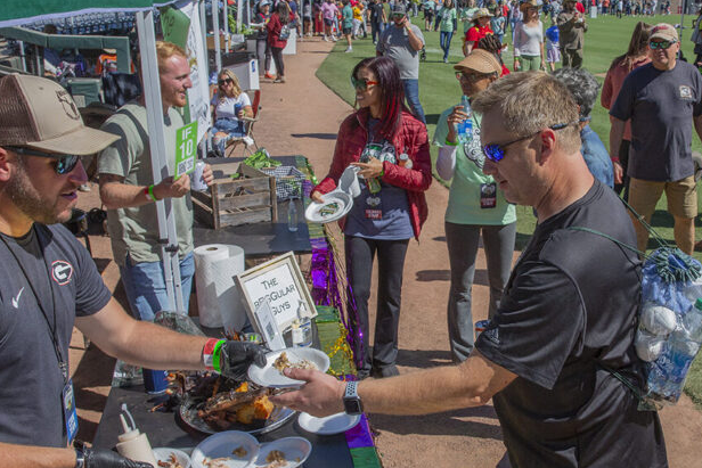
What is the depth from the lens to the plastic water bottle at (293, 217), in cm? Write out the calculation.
Edges: (293, 197), (292, 232)
Actual span parallel to the image plane ≈ 28.0 cm
Apparent span = sqrt((293 - 292)^2 + (232 - 197)^2) = 35 px
Focal length ≈ 640 px
Depth = focal length * actual span / apparent span = 640 * 28.0 / 35 = 512.0 cm
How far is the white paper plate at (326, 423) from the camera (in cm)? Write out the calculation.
Edges: (296, 422), (360, 422)
Actual span parallel to the image plane ≈ 27.1 cm
Apparent span = 360 - 296 = 64 px
Depth = focal length * actual span / apparent span = 640 * 27.1 / 64 = 271.0 cm
